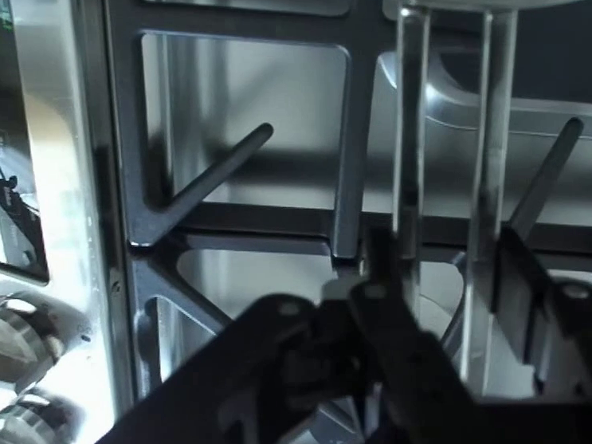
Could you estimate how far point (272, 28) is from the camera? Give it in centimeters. 24 centimeters.
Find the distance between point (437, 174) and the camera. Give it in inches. 13 inches.
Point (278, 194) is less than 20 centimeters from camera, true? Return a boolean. False
